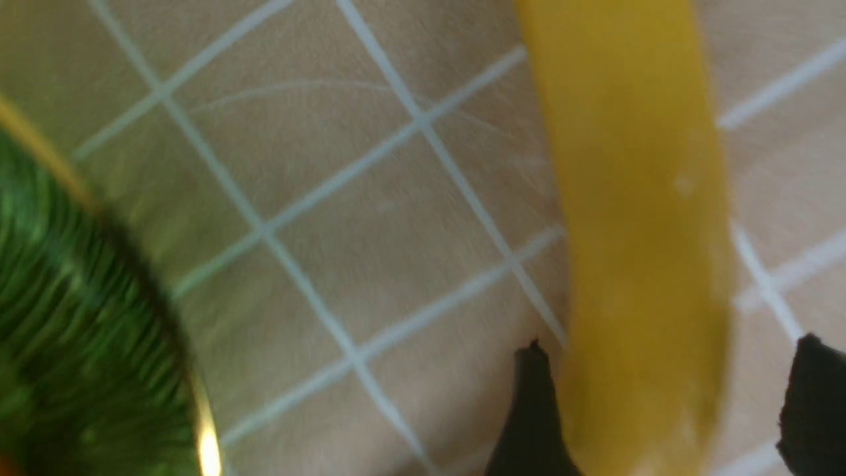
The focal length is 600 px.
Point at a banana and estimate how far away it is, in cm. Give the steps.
Location: (635, 165)
Edges: (567, 242), (729, 224)
Apparent size = sqrt((729 - 567)^2 + (242 - 224)^2) = 163 px
Physical size: about 3.7 cm
Distance from the camera = focal length * physical size / apparent size = 600 * 3.7 / 163 = 13.6 cm
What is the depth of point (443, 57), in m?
0.15
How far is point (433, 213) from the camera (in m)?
0.16
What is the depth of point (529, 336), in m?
0.16
